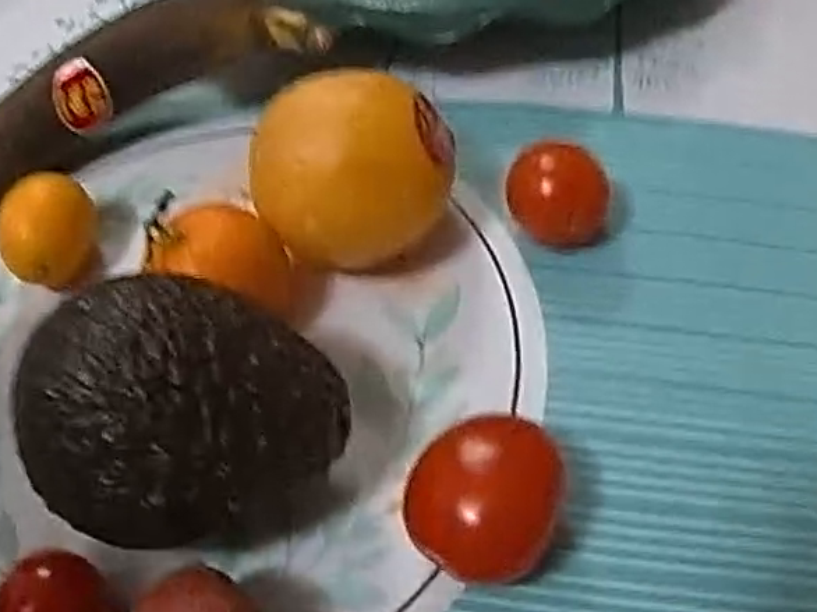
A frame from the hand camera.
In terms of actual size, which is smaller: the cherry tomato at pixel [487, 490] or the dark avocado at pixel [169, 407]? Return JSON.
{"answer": "cherry tomato"}
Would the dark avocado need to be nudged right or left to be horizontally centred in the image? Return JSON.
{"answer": "right"}
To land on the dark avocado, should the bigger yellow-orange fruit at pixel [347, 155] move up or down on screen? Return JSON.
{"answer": "down"}
